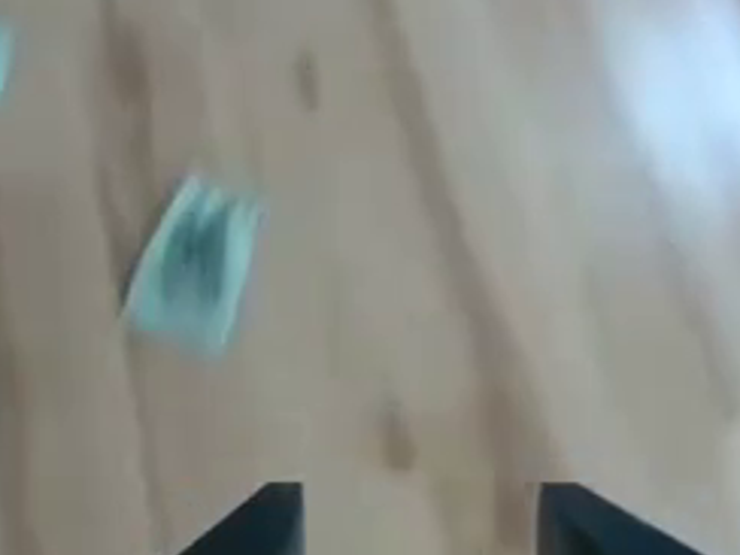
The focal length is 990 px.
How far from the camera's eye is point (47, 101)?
33.4 centimetres

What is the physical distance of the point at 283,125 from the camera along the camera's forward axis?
14.42 inches

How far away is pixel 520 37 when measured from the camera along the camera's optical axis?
0.436m

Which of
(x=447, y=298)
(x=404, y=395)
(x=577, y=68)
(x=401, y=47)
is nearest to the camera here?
(x=404, y=395)

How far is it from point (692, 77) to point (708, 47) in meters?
0.024

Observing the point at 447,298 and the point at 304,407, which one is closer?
the point at 304,407

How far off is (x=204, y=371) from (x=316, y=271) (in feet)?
0.186

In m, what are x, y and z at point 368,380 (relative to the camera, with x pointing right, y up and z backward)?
(-0.001, -0.035, -0.331)

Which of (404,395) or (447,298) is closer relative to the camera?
(404,395)

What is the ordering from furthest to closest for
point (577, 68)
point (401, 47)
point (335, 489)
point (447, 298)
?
point (577, 68) → point (401, 47) → point (447, 298) → point (335, 489)

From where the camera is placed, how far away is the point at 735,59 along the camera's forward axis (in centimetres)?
48.5

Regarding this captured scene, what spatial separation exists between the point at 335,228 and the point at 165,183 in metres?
0.061

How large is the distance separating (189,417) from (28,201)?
0.284ft

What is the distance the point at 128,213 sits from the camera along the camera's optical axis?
0.326 m

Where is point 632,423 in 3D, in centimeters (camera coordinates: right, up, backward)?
(9.7, -5.4, -36.3)

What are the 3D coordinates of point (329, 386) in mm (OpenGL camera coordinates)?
(-14, -36, -324)

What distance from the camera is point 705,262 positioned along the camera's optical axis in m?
0.415

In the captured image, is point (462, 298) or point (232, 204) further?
point (462, 298)

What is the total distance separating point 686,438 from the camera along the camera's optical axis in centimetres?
37.0

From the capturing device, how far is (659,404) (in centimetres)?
37.2

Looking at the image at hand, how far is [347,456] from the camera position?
315 mm

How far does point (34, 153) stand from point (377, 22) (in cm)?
15.3

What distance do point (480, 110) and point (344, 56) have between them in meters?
0.060
